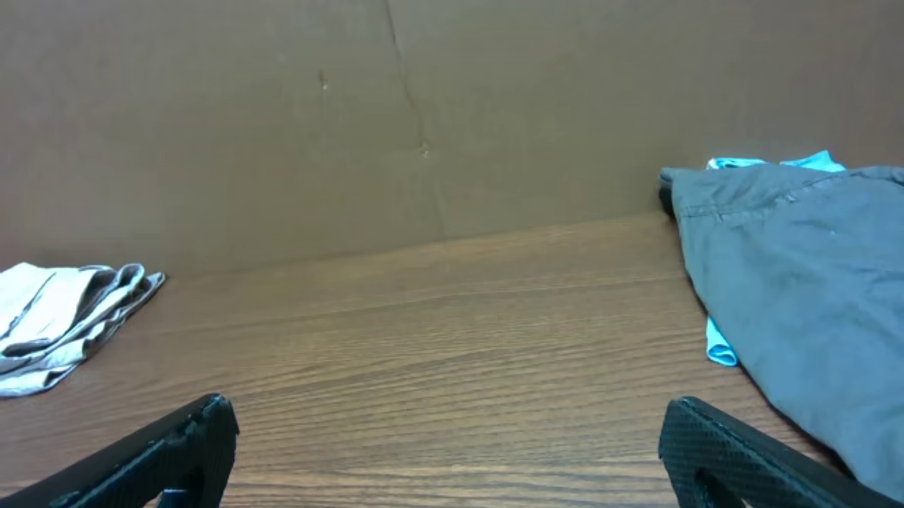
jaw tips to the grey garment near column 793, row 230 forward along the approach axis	302 mm.
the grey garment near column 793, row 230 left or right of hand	Right.
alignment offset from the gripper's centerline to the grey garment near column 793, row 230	Right 302 mm, down 77 mm.
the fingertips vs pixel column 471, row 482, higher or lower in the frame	Higher.
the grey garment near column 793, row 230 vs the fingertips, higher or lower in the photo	Higher.
